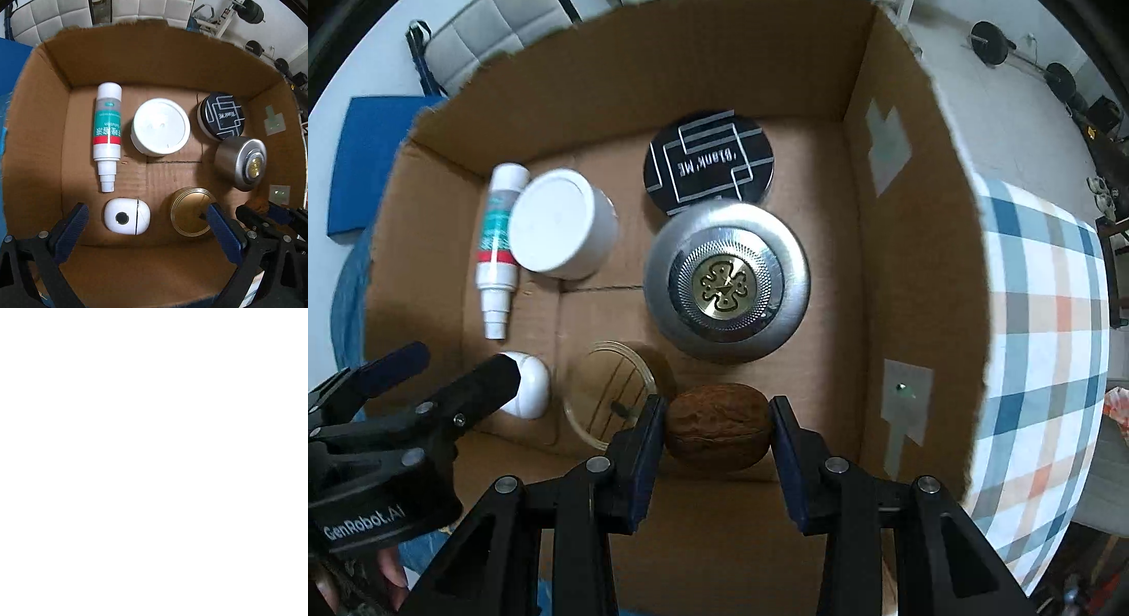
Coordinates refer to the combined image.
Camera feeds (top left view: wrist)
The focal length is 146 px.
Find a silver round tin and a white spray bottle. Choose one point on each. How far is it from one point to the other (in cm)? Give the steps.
Silver round tin: pixel (243, 163), depth ≈ 13.6 cm
White spray bottle: pixel (108, 132), depth ≈ 15.2 cm
Difference in the image plane ≈ 15.2 cm
Depth difference = 15.2 − 13.6 = 1.6 cm
Total distance = √(difference in the image plane² + depth difference²) = √(15.2² + 1.6²) = 15.3 cm
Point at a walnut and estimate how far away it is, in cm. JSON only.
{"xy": [256, 204], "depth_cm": 13.8}
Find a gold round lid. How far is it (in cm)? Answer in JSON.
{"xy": [191, 211], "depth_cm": 15.9}
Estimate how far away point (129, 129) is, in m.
0.187
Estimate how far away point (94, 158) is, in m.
0.154
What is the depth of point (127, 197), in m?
0.179
